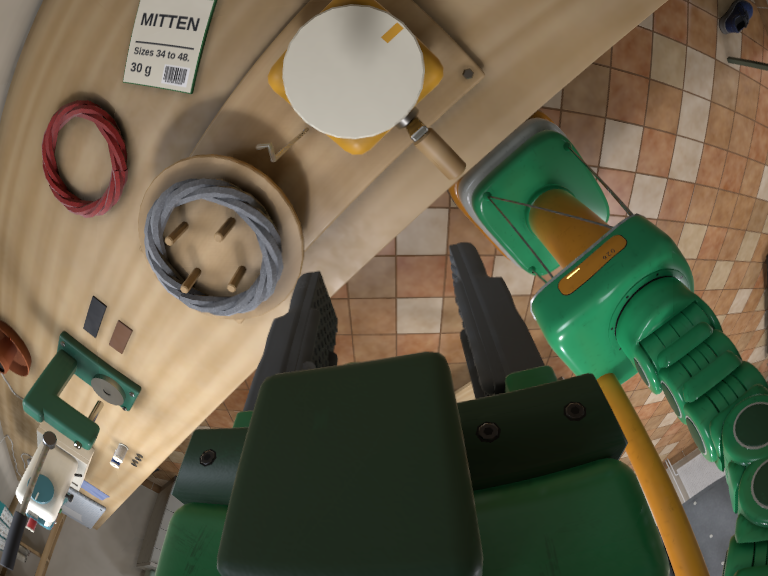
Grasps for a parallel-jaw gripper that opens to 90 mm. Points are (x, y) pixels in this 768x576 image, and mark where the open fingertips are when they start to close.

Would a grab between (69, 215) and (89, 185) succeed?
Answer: Yes

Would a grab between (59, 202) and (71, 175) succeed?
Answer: Yes

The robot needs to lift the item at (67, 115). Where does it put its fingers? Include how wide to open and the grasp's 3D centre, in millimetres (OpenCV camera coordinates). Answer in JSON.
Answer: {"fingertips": [[97, 190], [108, 218]], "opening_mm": 43, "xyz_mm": [-379, -113, 386]}

